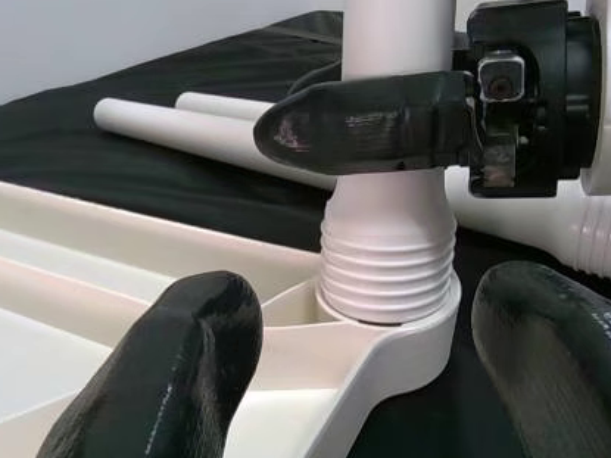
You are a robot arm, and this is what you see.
Looking at the white leg near 399,15 and pixel 161,457, the camera sits closer to pixel 161,457.
Looking at pixel 510,40 and pixel 420,301, the camera sits closer to pixel 510,40.
Looking at pixel 383,312 and pixel 608,342, the camera sits closer to pixel 608,342.
Looking at pixel 493,124 and pixel 415,324, the camera sits closer to pixel 493,124.
Pixel 510,40 and pixel 420,301 are 9.1 centimetres apart.
The segment joining the white leg near 399,15 and pixel 493,124 has a length of 4.3 centimetres.
